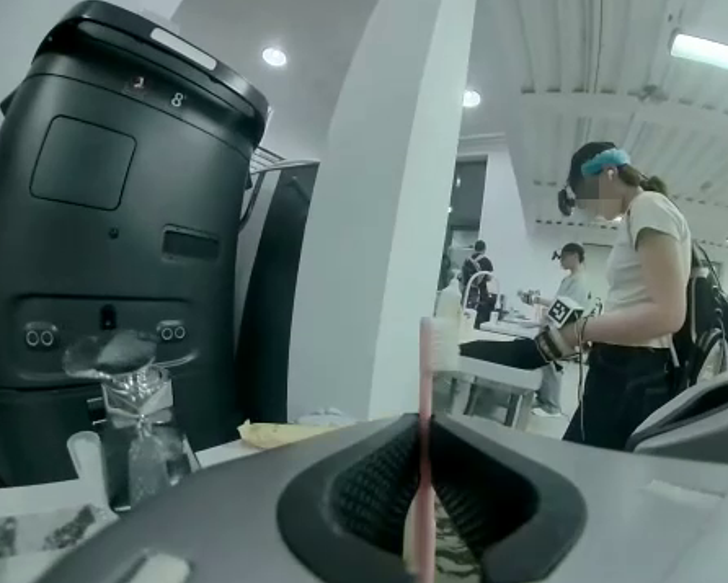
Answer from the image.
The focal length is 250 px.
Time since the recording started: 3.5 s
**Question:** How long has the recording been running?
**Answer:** The recording has been running for 3.5 s.

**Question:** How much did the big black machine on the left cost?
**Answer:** Can't tell from a photo.

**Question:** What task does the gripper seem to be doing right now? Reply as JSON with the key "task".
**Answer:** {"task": "holding a toothbrush"}

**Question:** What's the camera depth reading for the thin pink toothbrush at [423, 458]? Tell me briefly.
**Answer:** 0.095 meters or so.

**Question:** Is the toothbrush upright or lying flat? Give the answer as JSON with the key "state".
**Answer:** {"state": "upright"}

